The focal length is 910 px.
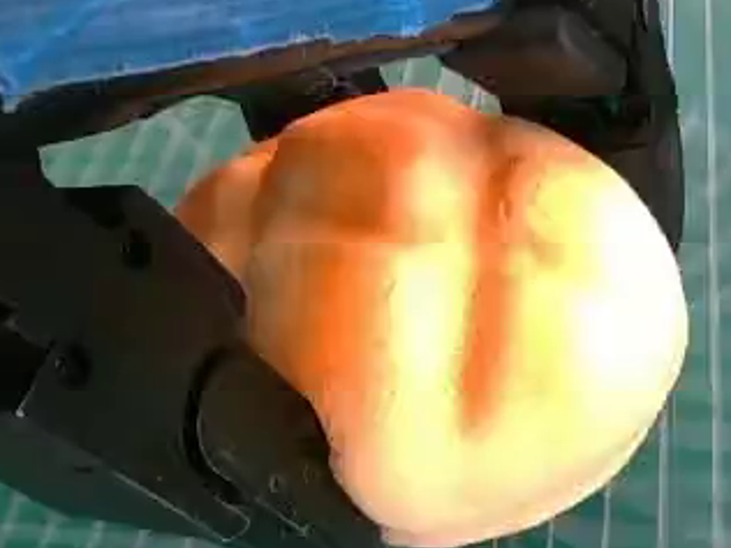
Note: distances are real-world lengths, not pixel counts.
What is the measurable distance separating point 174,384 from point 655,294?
0.066 metres

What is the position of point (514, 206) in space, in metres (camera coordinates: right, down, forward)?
(0.021, -0.009, 0.124)

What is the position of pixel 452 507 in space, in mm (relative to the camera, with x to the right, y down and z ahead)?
(12, 31, 123)

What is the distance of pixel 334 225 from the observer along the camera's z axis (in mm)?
125

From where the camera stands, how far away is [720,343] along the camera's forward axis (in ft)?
0.564

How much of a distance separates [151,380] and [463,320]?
4.6 centimetres

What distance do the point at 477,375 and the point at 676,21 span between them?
14.3cm

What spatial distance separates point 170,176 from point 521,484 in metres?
0.143

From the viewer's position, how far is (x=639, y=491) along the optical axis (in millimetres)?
162

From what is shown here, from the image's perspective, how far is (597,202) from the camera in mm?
123

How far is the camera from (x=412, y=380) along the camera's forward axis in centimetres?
11.9

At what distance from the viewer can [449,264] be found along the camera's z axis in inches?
4.80

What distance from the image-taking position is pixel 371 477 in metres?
0.121

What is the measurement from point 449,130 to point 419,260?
0.76 inches

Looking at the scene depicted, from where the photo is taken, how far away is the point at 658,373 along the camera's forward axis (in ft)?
0.403

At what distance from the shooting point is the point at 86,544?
18.6cm

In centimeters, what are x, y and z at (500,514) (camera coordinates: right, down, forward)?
(1.8, 3.2, 12.4)

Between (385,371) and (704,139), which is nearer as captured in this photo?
(385,371)

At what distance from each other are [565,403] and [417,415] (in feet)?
0.063

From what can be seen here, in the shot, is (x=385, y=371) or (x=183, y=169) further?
(x=183, y=169)
